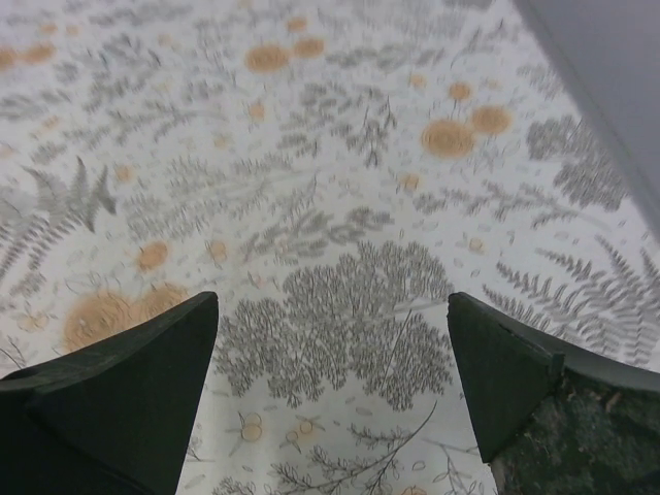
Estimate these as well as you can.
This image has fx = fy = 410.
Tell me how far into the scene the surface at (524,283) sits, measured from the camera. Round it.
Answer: 26 cm
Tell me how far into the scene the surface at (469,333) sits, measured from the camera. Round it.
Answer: 13 cm
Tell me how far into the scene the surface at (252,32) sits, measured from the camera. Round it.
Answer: 39 cm
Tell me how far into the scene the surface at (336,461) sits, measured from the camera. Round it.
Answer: 22 cm
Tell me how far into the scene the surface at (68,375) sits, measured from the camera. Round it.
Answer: 7 cm
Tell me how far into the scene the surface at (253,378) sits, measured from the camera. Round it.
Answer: 24 cm
